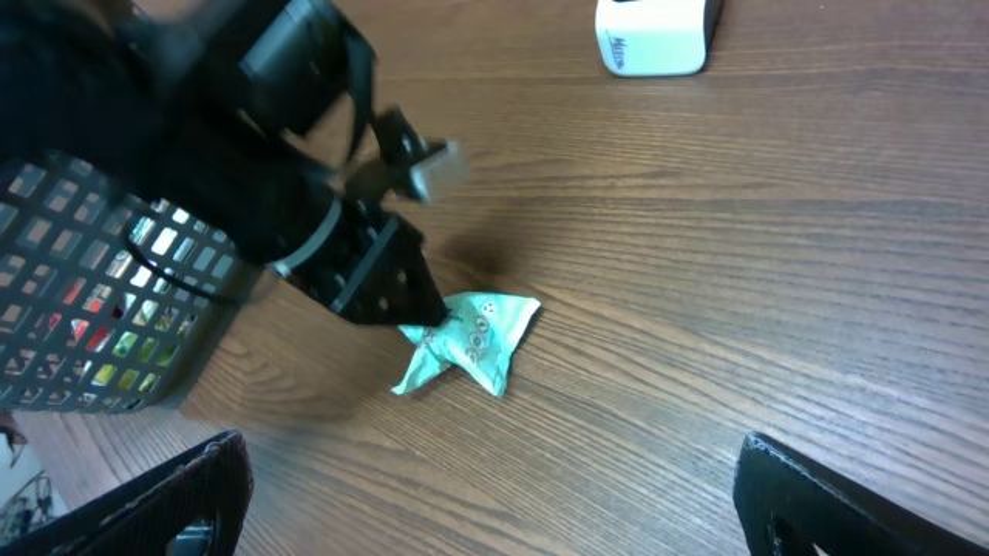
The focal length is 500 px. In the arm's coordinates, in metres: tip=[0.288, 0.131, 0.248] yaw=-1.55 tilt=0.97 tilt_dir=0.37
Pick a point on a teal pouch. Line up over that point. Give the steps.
Teal pouch: pixel (475, 339)
Spot straight below the gripper: (679, 503)
Offset right in the image ≈ -0.134 m
Offset up in the image ≈ 0.120 m
Image right, in the arm's axes = (cos(yaw), sin(yaw)) = (cos(-1.55), sin(-1.55)) = (0.021, -1.000)
Image up, in the arm's axes = (-sin(yaw), cos(yaw)) = (1.000, 0.021)
Move = offset right × image right + offset up × image up = -0.134 × (0.021, -1.000) + 0.120 × (1.000, 0.021) = (0.117, 0.137) m
New position = tip + move = (0.288, 0.131) + (0.117, 0.137) = (0.405, 0.268) m
Length of the move = √(0.117² + 0.137²) = 0.180 m
Lined up already (within 0.02 m)? 0.180 ≥ 0.02, so no
